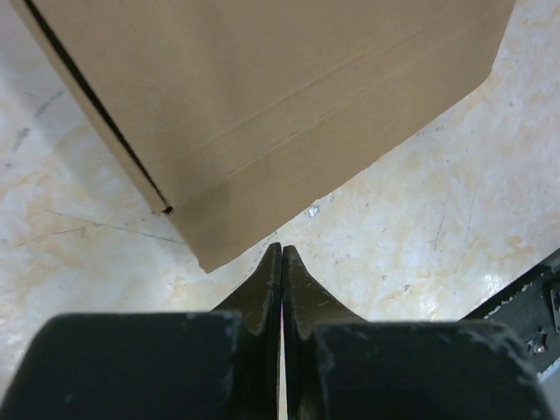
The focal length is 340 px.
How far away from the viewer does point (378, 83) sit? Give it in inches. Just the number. 7.3
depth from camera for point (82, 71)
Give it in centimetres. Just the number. 12.2
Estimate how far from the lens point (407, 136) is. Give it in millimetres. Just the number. 229
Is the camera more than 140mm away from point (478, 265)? Yes
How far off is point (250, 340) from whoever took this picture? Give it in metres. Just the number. 0.042
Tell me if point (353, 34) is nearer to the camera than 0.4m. Yes
